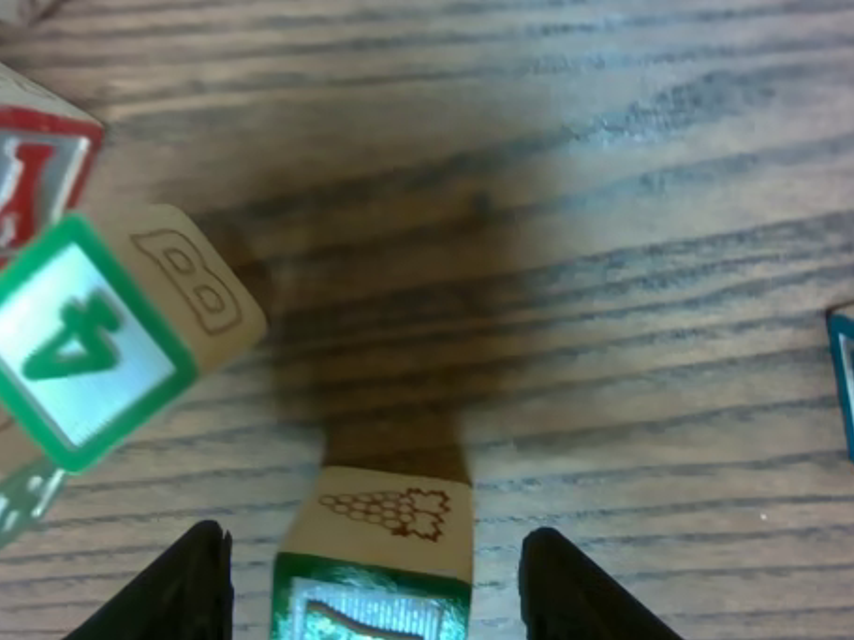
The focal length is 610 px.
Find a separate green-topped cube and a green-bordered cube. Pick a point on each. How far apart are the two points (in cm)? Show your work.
Separate green-topped cube: at (87, 339), depth ≈ 8.6 cm
Green-bordered cube: at (373, 560), depth ≈ 8.9 cm
Gap in the image plane ≈ 5.2 cm
Depth gap = 8.9 − 8.6 = 0.3 cm
Total distance = √(gap in the image plane² + depth gap²) = √(5.2² + 0.3²) = 5.2 cm
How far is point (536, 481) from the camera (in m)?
0.11
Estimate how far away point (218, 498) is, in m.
0.12
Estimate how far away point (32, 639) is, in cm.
13.8
